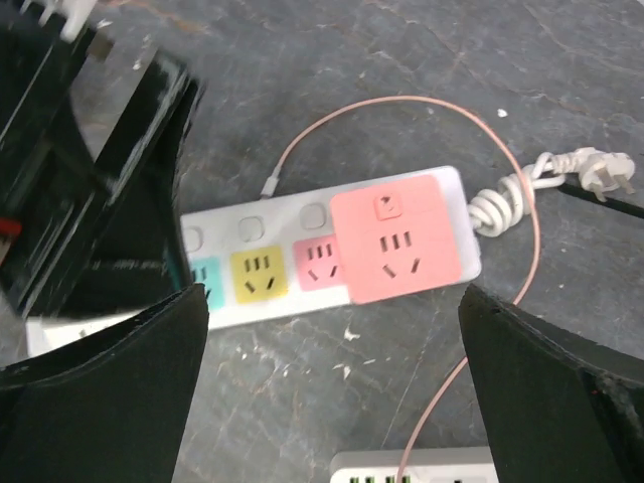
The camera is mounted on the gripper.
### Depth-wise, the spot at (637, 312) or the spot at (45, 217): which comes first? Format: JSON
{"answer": "spot at (45, 217)"}

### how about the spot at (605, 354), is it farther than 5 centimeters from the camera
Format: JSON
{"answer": true}

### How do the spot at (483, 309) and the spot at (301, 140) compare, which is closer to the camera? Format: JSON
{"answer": "spot at (483, 309)"}

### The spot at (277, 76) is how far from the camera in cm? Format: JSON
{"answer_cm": 34.0}

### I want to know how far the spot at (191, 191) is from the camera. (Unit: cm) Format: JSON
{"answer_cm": 32.8}

